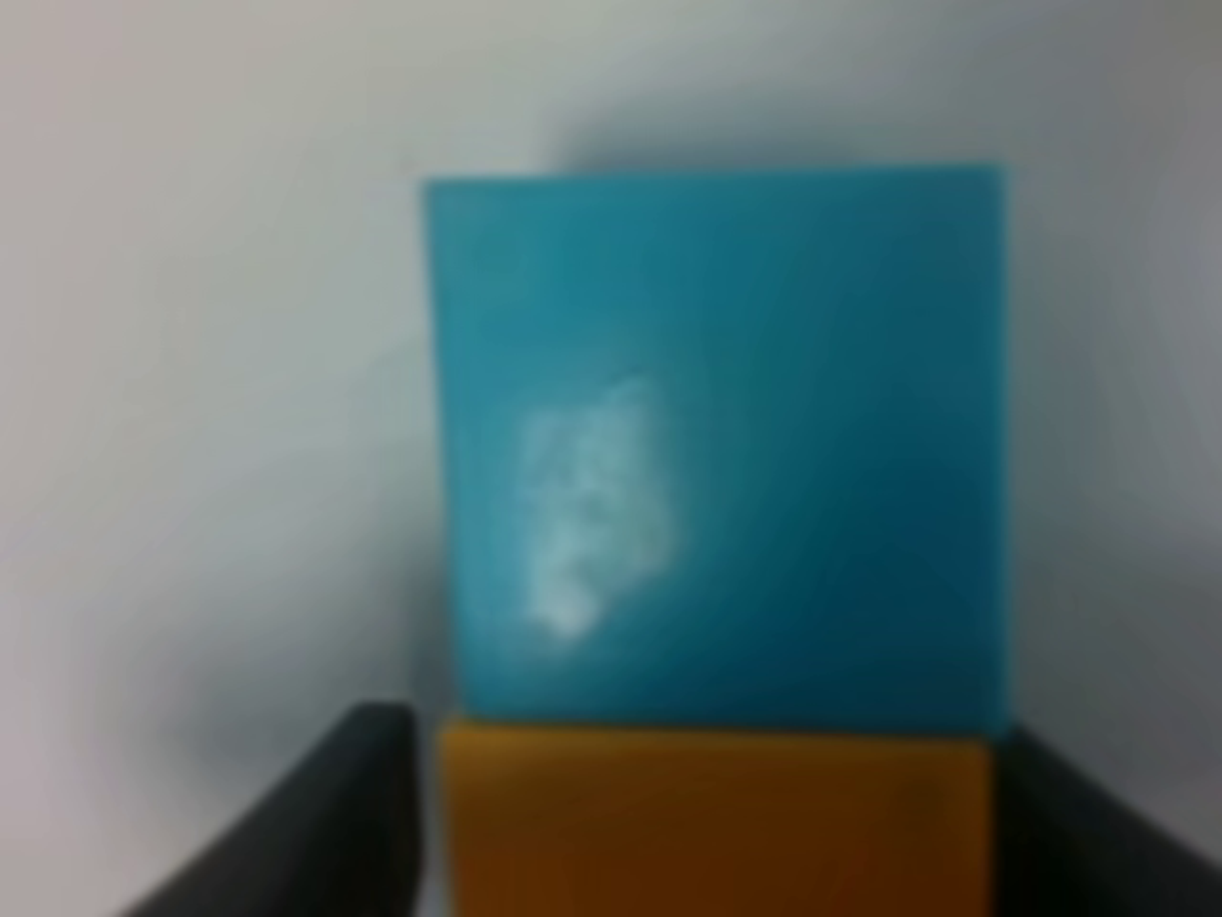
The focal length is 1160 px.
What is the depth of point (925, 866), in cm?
10.6
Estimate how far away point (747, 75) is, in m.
0.123
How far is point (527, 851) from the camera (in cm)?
10.9
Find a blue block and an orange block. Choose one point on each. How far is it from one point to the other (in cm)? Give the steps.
Blue block: at (722, 386), depth: about 10.1 cm
Orange block: at (575, 822), depth: about 10.9 cm
Offset in the image plane: about 4.2 cm
Depth offset = 10.9 - 10.1 = 0.8 cm
Total distance = sqrt(offset in the image plane^2 + depth offset^2) = sqrt(4.2^2 + 0.8^2) = 4.3 cm
